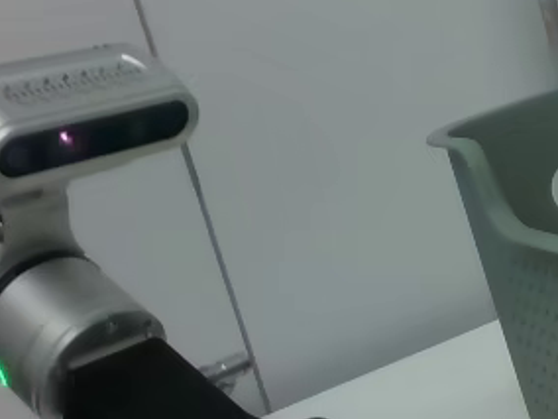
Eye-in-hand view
the spot at pixel (297, 311) depth estimate (centimeters):
91
the spot at pixel (464, 296) depth estimate (centimeters):
94
the spot at pixel (109, 378) depth estimate (centimeters):
48
the spot at pixel (407, 77) depth estimate (centimeters):
91
the spot at pixel (278, 215) depth estimate (centimeters):
90
the spot at pixel (274, 382) depth estimate (centimeters):
91
